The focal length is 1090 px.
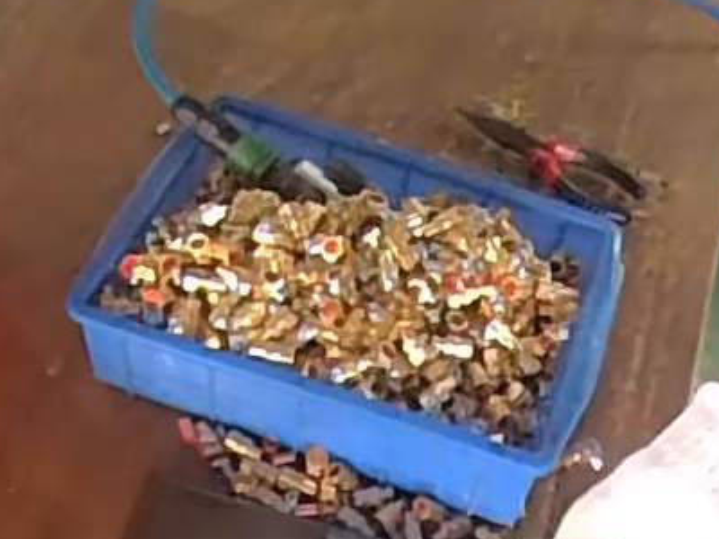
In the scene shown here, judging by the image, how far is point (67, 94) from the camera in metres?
0.84

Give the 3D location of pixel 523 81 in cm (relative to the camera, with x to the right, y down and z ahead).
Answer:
(13.9, -15.9, 91.3)

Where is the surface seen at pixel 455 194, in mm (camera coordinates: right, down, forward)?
(64, -50, 720)

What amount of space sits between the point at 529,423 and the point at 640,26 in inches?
19.51

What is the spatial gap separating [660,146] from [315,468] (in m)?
0.42

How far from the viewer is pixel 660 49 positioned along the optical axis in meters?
0.97

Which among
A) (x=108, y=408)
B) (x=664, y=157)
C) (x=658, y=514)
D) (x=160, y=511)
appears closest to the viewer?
(x=658, y=514)

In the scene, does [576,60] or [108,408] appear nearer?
[108,408]

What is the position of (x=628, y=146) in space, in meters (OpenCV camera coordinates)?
(0.221, -0.101, 0.886)

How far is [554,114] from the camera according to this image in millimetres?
900

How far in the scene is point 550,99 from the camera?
2.964 ft

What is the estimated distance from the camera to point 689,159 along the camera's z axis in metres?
0.89

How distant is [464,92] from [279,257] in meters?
0.33

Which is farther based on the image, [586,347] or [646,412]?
[646,412]

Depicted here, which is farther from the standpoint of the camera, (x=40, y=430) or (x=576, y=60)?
(x=576, y=60)

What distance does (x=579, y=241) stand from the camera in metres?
0.71

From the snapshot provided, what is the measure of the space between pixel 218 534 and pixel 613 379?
11.24 inches

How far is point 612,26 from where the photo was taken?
38.91 inches

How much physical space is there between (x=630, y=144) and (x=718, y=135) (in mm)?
82

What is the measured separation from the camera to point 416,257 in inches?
25.27

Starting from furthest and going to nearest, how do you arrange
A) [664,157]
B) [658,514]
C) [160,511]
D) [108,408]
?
1. [664,157]
2. [108,408]
3. [160,511]
4. [658,514]

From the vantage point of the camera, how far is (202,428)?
669 millimetres

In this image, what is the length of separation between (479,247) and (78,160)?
342 millimetres
